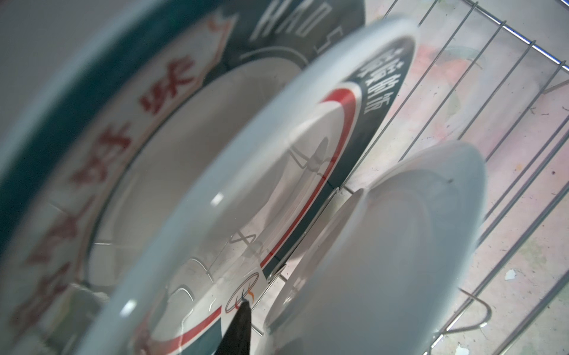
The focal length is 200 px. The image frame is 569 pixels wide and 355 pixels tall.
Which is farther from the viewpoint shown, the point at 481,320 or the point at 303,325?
the point at 481,320

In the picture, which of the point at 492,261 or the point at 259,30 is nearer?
the point at 259,30

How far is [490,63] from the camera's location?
0.203 metres

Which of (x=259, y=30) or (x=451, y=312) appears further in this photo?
(x=451, y=312)

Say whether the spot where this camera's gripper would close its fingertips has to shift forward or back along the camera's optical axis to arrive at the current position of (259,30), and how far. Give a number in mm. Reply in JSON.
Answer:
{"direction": "back", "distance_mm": 46}

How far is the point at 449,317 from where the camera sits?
8.60 inches

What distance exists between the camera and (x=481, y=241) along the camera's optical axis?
21.1 cm

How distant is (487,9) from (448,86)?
75 mm

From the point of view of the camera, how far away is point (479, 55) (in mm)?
204

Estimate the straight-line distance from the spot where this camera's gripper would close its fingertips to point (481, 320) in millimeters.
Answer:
265

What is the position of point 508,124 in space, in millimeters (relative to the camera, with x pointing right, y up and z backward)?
(237, 67, -204)

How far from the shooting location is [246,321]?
0.090 meters

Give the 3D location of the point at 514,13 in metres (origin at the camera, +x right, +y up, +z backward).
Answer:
(0.234, 0.168, -0.199)

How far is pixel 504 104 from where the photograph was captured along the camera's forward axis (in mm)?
203

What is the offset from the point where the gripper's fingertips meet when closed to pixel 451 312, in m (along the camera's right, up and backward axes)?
(0.193, -0.070, -0.124)

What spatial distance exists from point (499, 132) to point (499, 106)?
0.083ft

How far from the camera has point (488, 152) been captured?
207 millimetres

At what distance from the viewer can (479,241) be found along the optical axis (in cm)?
21.1

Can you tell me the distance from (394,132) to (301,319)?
217 mm

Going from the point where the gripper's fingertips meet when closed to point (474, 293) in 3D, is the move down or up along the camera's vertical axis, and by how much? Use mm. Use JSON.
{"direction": "down", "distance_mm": 49}

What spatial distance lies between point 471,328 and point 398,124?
22.2 cm

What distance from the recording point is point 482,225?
211mm

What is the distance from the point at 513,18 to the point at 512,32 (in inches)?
0.48

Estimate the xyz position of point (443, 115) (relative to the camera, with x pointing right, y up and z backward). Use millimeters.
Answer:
(175, 77, -209)

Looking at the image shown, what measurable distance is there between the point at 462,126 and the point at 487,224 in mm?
100
